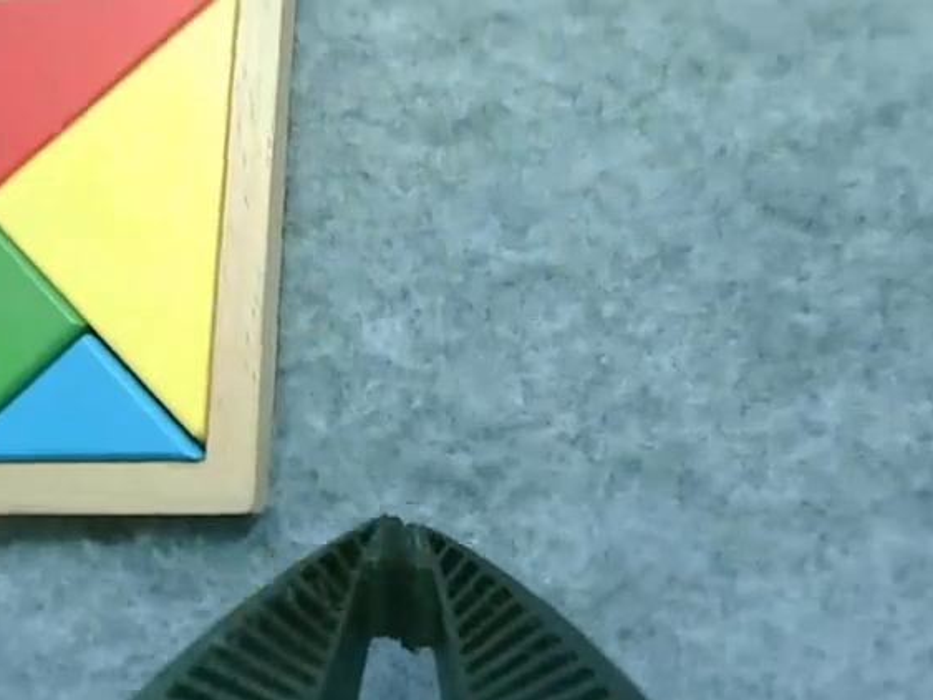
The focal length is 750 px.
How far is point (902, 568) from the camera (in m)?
0.13
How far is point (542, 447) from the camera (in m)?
0.14
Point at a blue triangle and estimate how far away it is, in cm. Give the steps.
Pixel: (85, 410)
Edge pixels: (79, 339), (79, 460)
Apparent span = 460 − 339 = 121 px
True span ≈ 2.3 cm
Depth = focal length × true span ÷ apparent span = 750 × 2.3 ÷ 121 = 14.3 cm
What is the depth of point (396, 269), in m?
0.15
